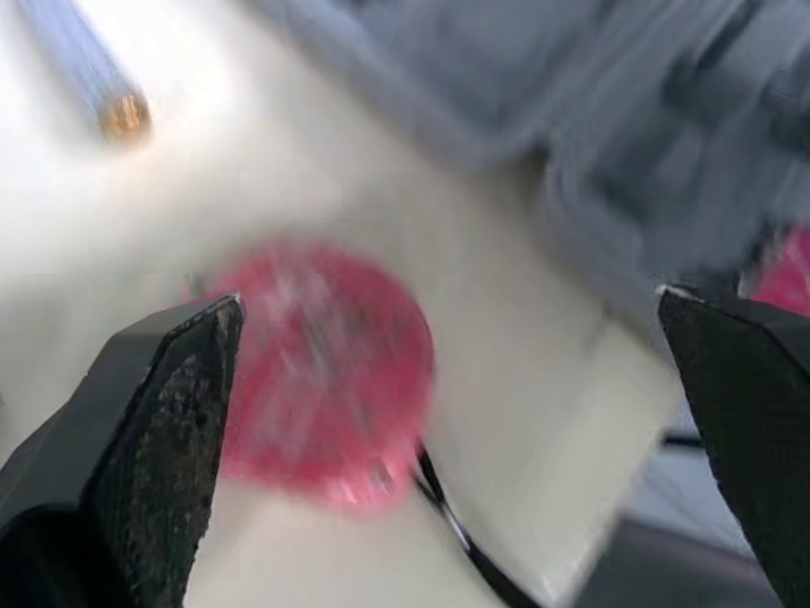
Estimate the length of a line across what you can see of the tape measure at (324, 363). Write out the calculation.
Actual size ≈ 6.1 cm
Edges: (324, 242), (324, 505)
Size in the image = 505 - 242 = 263 px
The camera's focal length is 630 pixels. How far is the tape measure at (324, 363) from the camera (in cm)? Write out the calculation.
Depth = focal length × actual size / size in the image = 630 × 6.1 / 263 = 14.6 cm
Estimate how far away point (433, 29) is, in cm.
18.8
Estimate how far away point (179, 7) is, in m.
0.17
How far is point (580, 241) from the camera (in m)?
0.17
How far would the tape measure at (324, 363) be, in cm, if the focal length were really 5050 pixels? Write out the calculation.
Depth = focal length × actual size / size in the image = 5050 × 6.1 / 263 = 117.1 cm
